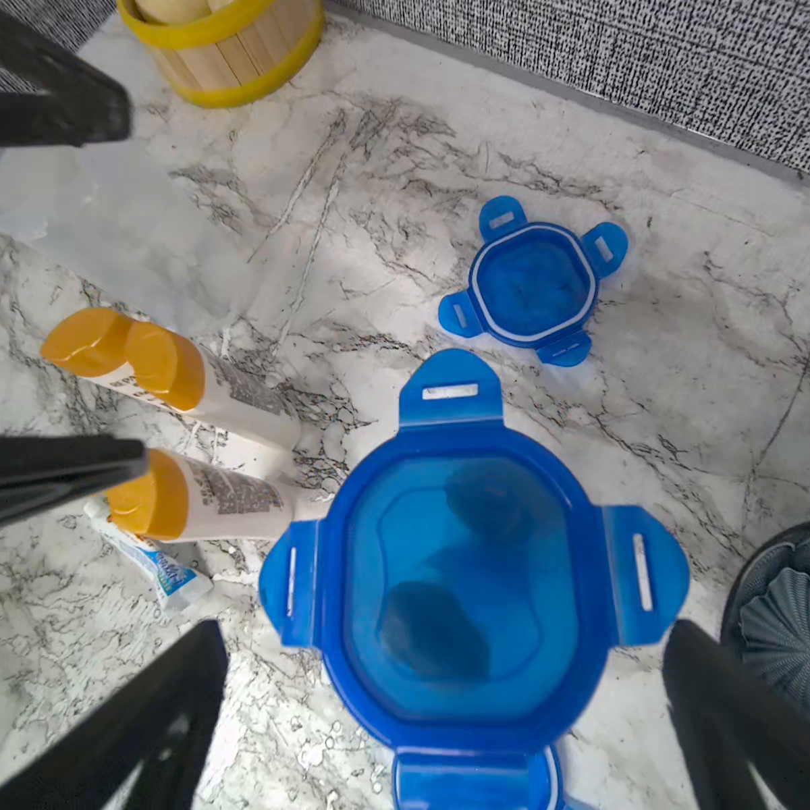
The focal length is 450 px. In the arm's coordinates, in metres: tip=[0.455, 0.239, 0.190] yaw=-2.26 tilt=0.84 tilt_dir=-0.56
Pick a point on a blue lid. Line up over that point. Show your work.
Blue lid: at (468, 582)
Spot straight below the gripper: (469, 632)
Gap right in the picture ≈ 0.000 m
Gap up in the picture ≈ 0.012 m
Picture right, in the arm's axes = (cos(yaw), sin(yaw)) = (cos(-2.26), sin(-2.26)) = (-0.636, -0.772)
Picture up, in the arm's axes = (-sin(yaw), cos(yaw)) = (0.772, -0.636)
Move = gap right × picture right + gap up × picture up = 0.000 × (-0.636, -0.772) + 0.012 × (0.772, -0.636) = (0.009, -0.008) m
New position = tip + move = (0.455, 0.239) + (0.009, -0.008) = (0.464, 0.231) m
Distance to move = √(0.009² + (-0.008)²) = 0.012 m
Lined up to begin with (within 0.02 m)? 0.012 < 0.02, so yes
